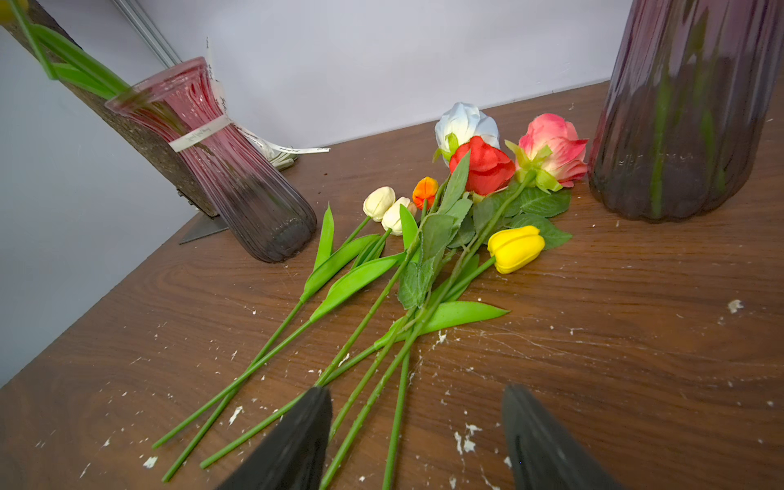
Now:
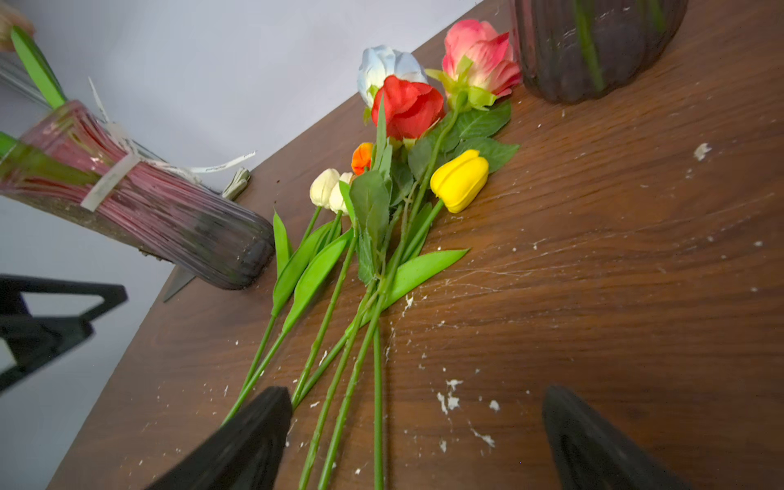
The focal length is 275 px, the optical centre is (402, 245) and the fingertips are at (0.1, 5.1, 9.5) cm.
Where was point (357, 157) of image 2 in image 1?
[421, 188]
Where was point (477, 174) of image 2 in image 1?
[533, 249]
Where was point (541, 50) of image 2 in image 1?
[616, 164]
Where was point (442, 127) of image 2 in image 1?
[507, 194]
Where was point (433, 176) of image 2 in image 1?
[494, 236]
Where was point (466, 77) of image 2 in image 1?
[541, 162]
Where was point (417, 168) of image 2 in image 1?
[478, 222]
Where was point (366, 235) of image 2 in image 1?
[421, 265]
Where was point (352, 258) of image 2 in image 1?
[397, 278]
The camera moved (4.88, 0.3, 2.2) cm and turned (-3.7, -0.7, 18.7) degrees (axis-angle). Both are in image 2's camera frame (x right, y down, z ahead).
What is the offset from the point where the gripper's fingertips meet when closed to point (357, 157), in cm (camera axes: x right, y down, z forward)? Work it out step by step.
In image 1: (421, 188)
Lens distortion: small
Corrected for the turn = (421, 188) rotated by (3.7, 0.7, -18.7) degrees = (402, 166)
Disparity in x = 402 - 357 = 45 px
Pixels from centre = 402 - 402 = 0 px
Depth = (focal length * move right - pixels from centre * move ahead) / disparity = (275 * 4.88 - 0 * 2.2) / 45 = (1342 - 0) / 45 = 1342 / 45 = 29.8 cm
Right of the camera: about -4.9 cm
Down from the camera: about -9.0 cm
From the fingertips = (right, down, depth) - fingertips = (-4.9, -9.0, 29.8) - (0.1, 5.1, 9.5) = (-5.0, -14.1, 20.3) cm
Between the fingers? no
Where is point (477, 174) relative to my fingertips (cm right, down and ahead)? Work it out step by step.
In image 1: (533, 249)
Lens distortion: small
Corrected for the turn = (533, 249) rotated by (3.7, 0.7, -18.7) degrees = (529, 188)
Disparity in x = 529 - 477 = 52 px
Pixels from centre = 529 - 402 = 127 px
Depth = (focal length * move right - pixels from centre * move ahead) / disparity = (275 * 4.88 - 127 * 2.2) / 52 = (1342 - 279.4) / 52 = 1062.6 / 52 = 20.4 cm
Right of the camera: about 5.5 cm
Down from the camera: about -4.9 cm
From the fingertips = (right, down, depth) - fingertips = (5.5, -4.9, 20.4) - (0.1, 5.1, 9.5) = (5.4, -10.0, 10.9) cm
Between the fingers? no
